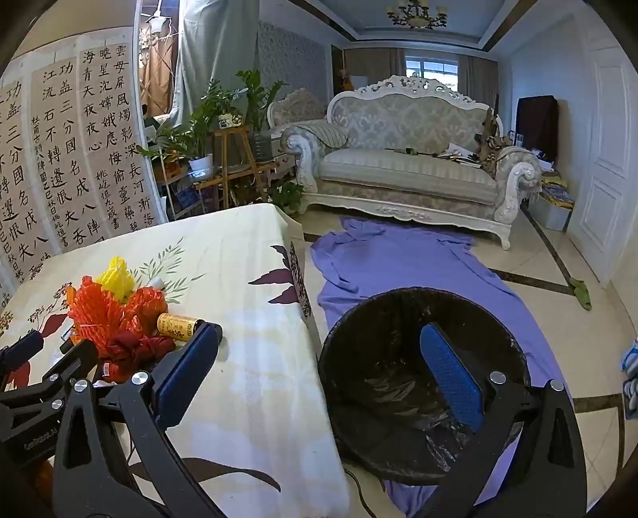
The depth at the black trash bin at column 422, row 381 is 0.35 m.
Along the optical axis, pixel column 485, row 86 lies beyond pixel column 512, row 226 by 1.78 m.
Comparing pixel column 289, row 121 and the purple cloth at column 399, row 263, the more distant object is pixel column 289, row 121.
The camera is separated from pixel column 284, row 135 by 1.70 m.
The estimated depth of pixel column 142, row 220 from the camera is 1.05 m.
The picture puts pixel column 505, row 154 at a depth of 1.17 m.
Looking through the camera, pixel column 278, row 49 is about 2.57 m away.
